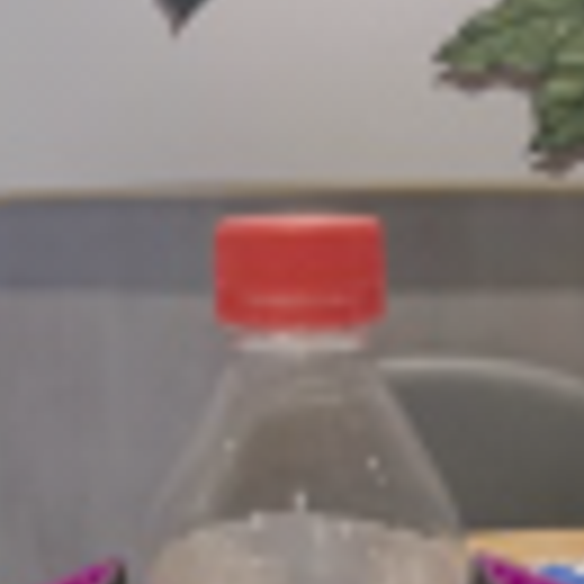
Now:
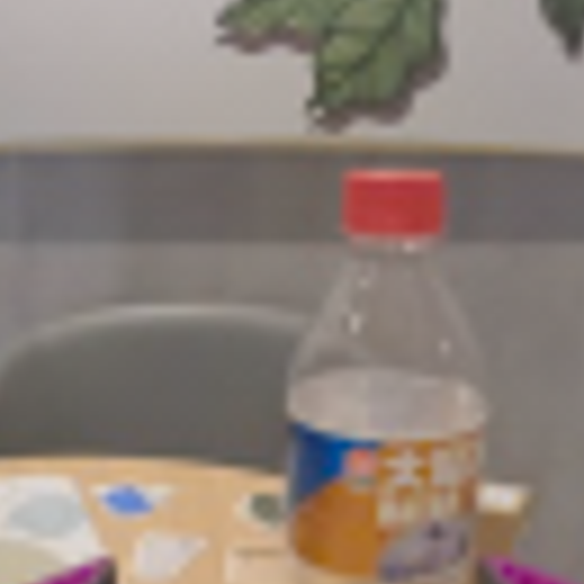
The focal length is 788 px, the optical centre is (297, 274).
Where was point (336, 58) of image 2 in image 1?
[557, 97]
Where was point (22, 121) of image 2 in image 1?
[225, 162]
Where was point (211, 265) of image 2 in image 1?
[426, 314]
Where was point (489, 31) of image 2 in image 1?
out of view
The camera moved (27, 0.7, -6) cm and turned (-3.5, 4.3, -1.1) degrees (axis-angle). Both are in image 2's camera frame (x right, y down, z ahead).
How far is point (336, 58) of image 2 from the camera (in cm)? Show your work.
In image 1: (557, 97)
Lens distortion: too large to triangulate
Depth ≈ 128.2 cm
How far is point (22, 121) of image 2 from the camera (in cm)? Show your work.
In image 1: (225, 162)
Lens distortion: too large to triangulate
Depth ≈ 127.7 cm
